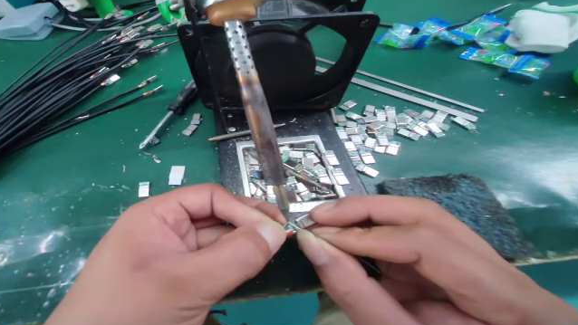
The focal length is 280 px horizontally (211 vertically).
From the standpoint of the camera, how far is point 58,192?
8.62 inches

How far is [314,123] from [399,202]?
12.0cm

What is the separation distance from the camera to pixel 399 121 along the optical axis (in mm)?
282

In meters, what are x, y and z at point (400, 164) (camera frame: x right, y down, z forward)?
(0.083, -0.002, 0.264)

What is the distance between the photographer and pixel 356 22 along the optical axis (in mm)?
164

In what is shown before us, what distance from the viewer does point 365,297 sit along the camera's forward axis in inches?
6.16

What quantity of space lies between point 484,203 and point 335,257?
0.135m

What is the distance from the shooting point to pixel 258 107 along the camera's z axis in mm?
138

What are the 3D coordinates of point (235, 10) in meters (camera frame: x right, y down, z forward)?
(-0.023, -0.093, 0.114)

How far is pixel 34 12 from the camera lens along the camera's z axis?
0.944 ft

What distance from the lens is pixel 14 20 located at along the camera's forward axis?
282 millimetres

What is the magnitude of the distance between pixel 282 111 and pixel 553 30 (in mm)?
290

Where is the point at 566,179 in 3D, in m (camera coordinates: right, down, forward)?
(0.191, 0.008, 0.276)

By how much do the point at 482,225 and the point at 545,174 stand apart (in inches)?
3.40

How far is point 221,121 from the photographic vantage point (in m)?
0.254

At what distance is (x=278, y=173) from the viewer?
0.154 meters
